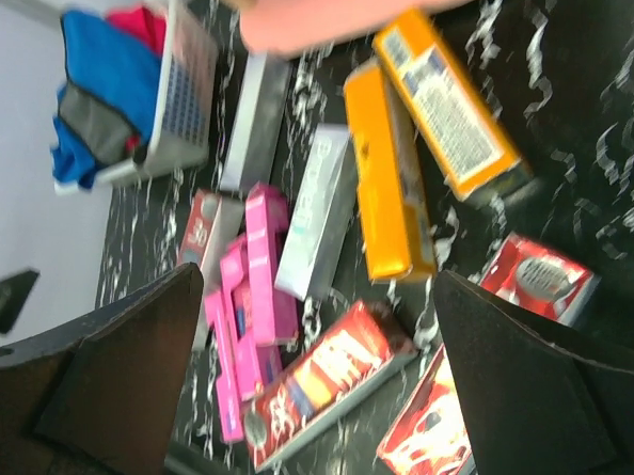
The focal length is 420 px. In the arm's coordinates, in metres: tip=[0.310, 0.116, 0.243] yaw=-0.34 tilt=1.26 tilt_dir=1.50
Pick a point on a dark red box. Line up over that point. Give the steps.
Dark red box: pixel (364, 347)
Where the gripper would land: (510, 312)
Gap right in the image ≈ -0.106 m
Gap up in the image ≈ -0.024 m
Image right, in the arm's axes = (cos(yaw), sin(yaw)) = (cos(-0.34), sin(-0.34)) = (0.943, -0.333)
Image up, in the arm's axes = (-sin(yaw), cos(yaw)) = (0.333, 0.943)
Move = gap right × image right + gap up × image up = -0.106 × (0.943, -0.333) + (-0.024) × (0.333, 0.943) = (-0.108, 0.013) m
New position = tip + move = (0.310, 0.116) + (-0.108, 0.013) = (0.202, 0.129) m
Length of the move = √((-0.108)² + 0.013²) = 0.109 m
Lined up to begin with (within 0.02 m)? 0.109 ≥ 0.02, so no
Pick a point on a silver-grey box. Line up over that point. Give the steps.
Silver-grey box: pixel (325, 207)
Where the gripper would land: (510, 312)
Gap right in the image ≈ -0.145 m
Gap up in the image ≈ 0.106 m
Image right, in the arm's axes = (cos(yaw), sin(yaw)) = (cos(-0.34), sin(-0.34)) = (0.943, -0.333)
Image up, in the arm's axes = (-sin(yaw), cos(yaw)) = (0.333, 0.943)
Move = gap right × image right + gap up × image up = -0.145 × (0.943, -0.333) + 0.106 × (0.333, 0.943) = (-0.101, 0.148) m
New position = tip + move = (0.310, 0.116) + (-0.101, 0.148) = (0.209, 0.264) m
Length of the move = √((-0.101)² + 0.148²) = 0.179 m
Lined up to begin with (within 0.02 m)? 0.179 ≥ 0.02, so no
